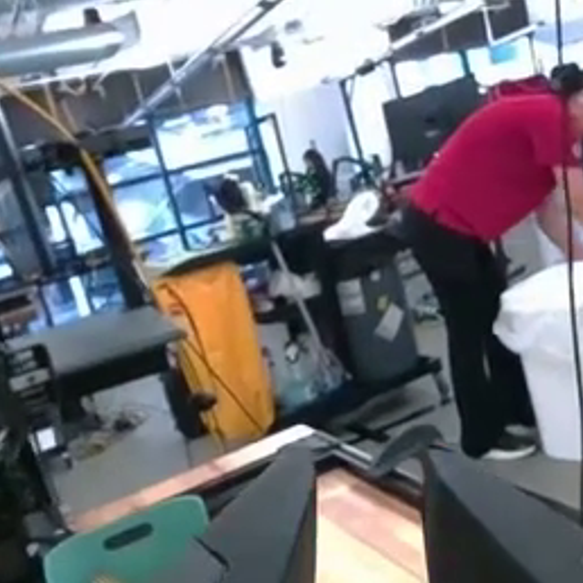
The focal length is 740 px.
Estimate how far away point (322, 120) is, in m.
4.903
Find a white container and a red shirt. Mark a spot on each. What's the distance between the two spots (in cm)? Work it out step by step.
White container: pixel (534, 319), depth ≈ 228.3 cm
Red shirt: pixel (489, 177), depth ≈ 224.1 cm
Offset across the image ≈ 46.0 cm
Depth offset = 228.3 - 224.1 = 4.2 cm
Straight-line distance = √(offset across the image² + depth offset²) = √(46.0² + 4.2²) = 46.2 cm
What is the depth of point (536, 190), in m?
2.232
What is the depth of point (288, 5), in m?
4.704
